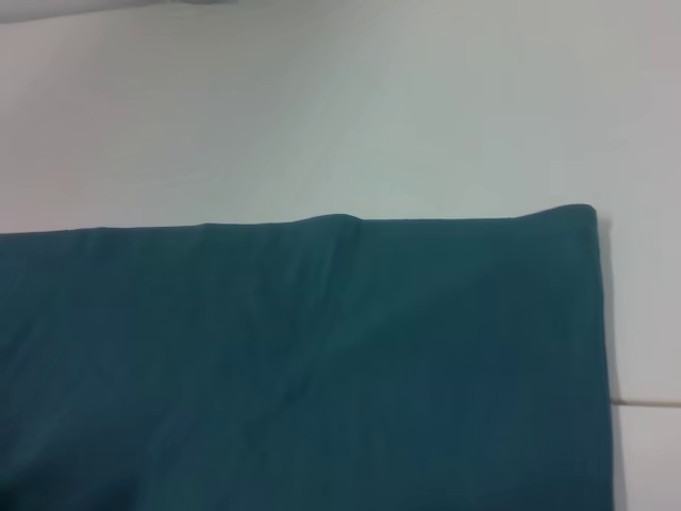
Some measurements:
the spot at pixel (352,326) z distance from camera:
373 mm.
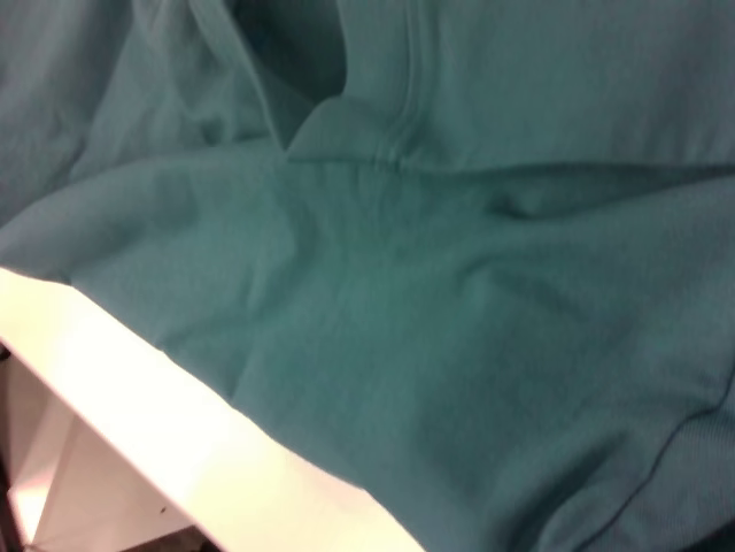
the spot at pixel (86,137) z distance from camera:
340 mm.
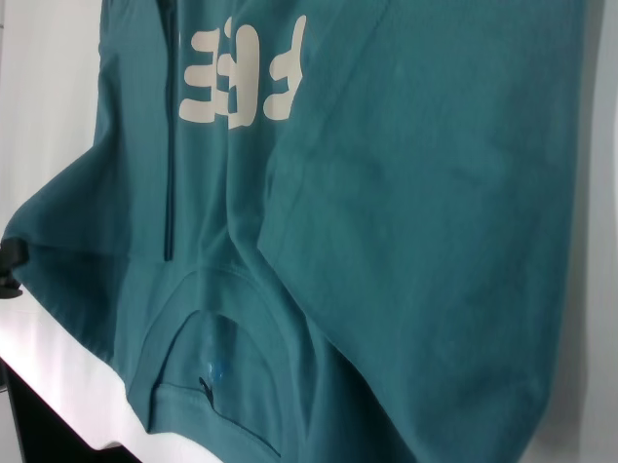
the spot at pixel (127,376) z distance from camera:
431 mm.
